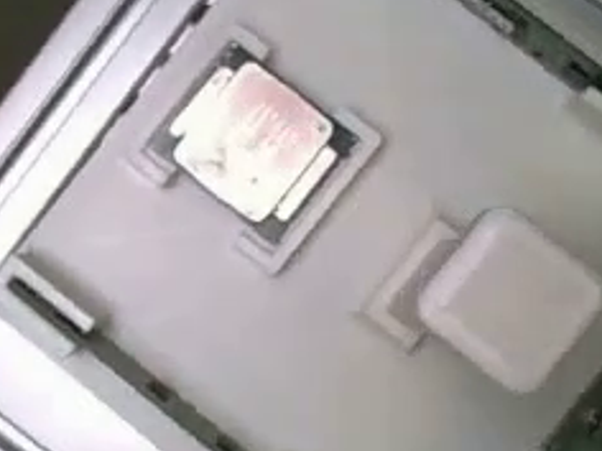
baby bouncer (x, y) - Not in this picture
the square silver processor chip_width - 2.1 inches
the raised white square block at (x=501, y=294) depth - 7.6 inches
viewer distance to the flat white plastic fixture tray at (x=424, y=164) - 13.2 inches
